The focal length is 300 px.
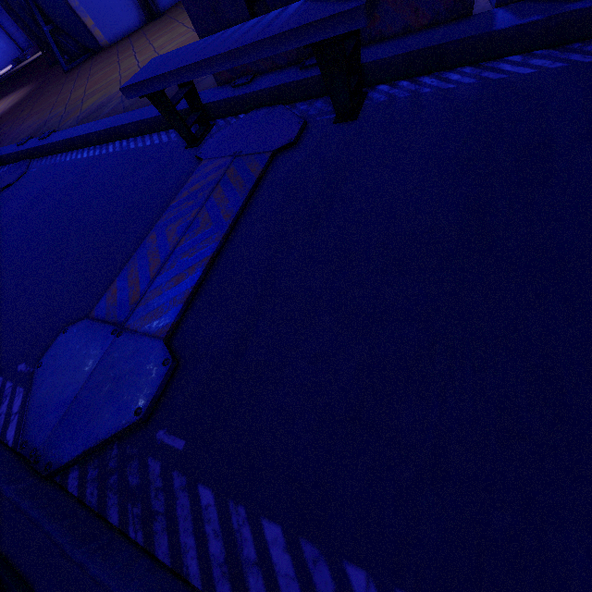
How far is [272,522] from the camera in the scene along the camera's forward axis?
1016 millimetres

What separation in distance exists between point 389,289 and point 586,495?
2.85 ft

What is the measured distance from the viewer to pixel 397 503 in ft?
3.05

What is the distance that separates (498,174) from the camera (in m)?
1.51

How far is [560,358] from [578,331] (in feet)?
0.41

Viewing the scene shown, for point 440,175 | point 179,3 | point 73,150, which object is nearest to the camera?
point 440,175

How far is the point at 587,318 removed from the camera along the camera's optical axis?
1.03 meters

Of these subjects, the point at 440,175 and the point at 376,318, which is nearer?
the point at 376,318

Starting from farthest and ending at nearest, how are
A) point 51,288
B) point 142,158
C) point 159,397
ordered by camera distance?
point 142,158, point 51,288, point 159,397

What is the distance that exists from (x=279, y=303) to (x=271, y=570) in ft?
3.34

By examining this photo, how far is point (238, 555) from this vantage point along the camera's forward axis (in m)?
1.00

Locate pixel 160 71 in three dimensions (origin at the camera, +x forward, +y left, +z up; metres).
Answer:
(2.42, 1.11, 1.83)

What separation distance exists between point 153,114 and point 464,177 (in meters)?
3.72

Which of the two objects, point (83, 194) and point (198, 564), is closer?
point (198, 564)

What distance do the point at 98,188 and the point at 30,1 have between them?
34.1 feet

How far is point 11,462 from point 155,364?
86 centimetres

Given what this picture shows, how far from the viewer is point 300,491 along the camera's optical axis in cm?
104

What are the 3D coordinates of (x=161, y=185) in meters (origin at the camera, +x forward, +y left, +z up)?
(2.79, 1.27, 1.04)

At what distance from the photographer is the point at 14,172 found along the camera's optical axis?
193 inches

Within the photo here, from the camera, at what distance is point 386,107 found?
7.23ft

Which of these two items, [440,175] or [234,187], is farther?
[234,187]

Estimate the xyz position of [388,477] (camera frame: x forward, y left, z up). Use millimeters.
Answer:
(974, -303, -598)

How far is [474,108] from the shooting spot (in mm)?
1856
